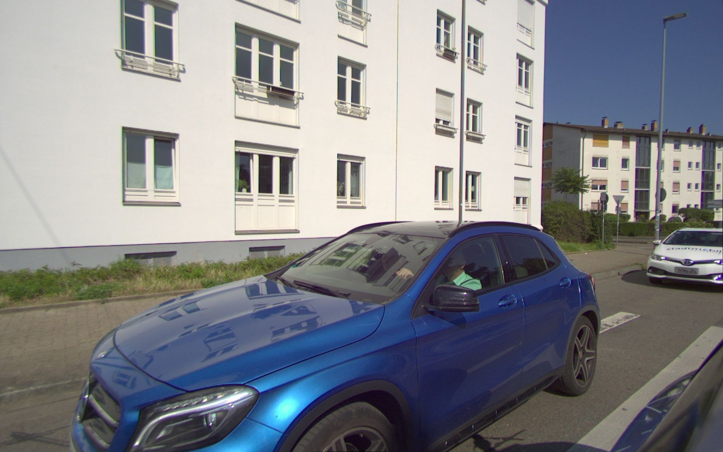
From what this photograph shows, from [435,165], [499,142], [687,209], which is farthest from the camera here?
[687,209]

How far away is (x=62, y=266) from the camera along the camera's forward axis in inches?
287

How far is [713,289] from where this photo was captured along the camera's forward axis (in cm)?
866

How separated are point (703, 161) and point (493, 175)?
55976mm

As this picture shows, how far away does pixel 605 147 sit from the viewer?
48.6m

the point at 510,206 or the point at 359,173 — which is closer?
the point at 359,173

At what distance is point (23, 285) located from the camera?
581 cm

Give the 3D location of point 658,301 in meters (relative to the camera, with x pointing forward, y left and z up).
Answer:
(7.24, -5.85, -1.48)

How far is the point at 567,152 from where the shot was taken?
5049cm

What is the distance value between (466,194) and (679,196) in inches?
2127

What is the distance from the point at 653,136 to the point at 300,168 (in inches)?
2301

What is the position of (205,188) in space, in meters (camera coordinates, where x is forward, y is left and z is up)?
(8.91, 3.62, 0.76)

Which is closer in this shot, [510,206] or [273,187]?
[273,187]

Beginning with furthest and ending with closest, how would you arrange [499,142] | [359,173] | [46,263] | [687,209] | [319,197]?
[687,209]
[499,142]
[359,173]
[319,197]
[46,263]

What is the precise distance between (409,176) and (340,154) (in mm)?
2906

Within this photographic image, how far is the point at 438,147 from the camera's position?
13991mm

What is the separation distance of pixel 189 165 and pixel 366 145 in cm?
537

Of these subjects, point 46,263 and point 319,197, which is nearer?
point 46,263

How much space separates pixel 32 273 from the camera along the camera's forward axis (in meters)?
6.49

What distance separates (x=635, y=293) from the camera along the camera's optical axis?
8.03 m

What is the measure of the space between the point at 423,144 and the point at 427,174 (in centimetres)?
105

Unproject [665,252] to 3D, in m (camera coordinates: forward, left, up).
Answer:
(9.26, -7.66, -0.73)

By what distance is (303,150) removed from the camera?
10498mm
